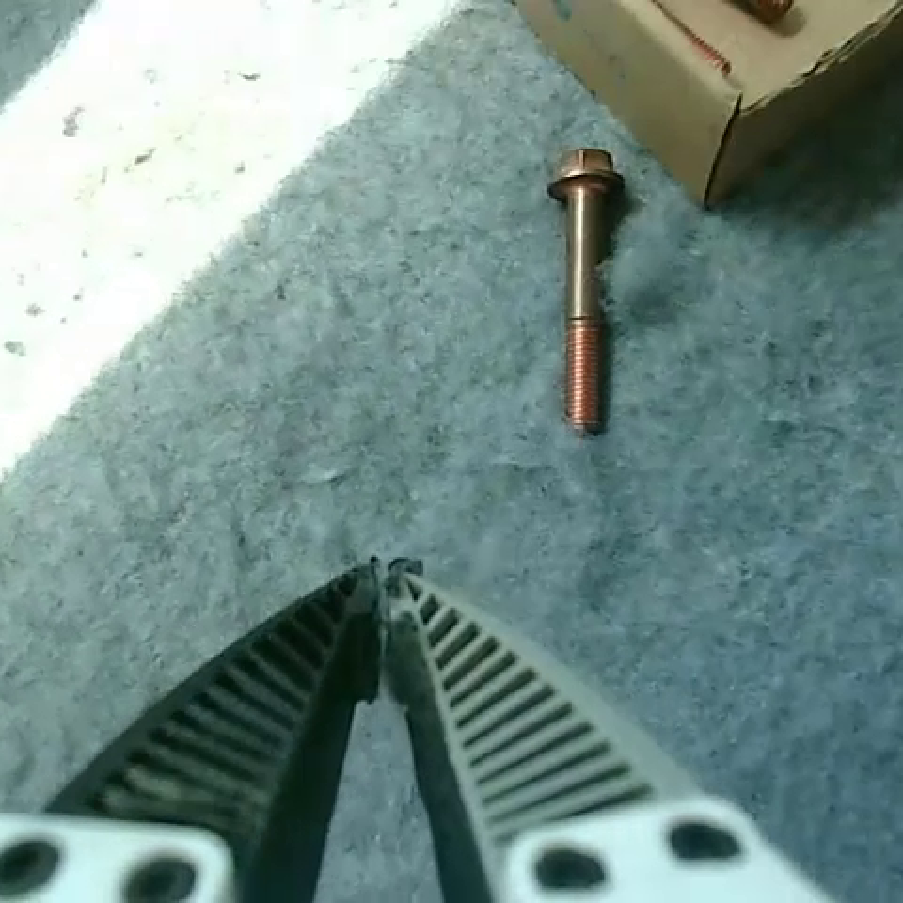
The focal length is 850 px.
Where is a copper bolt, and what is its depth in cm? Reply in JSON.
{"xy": [586, 179], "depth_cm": 22.6}
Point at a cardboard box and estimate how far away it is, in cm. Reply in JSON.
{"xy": [712, 85], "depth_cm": 18.3}
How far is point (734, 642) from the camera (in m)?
0.212
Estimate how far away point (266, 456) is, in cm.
24.6
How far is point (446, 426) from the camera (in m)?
0.236
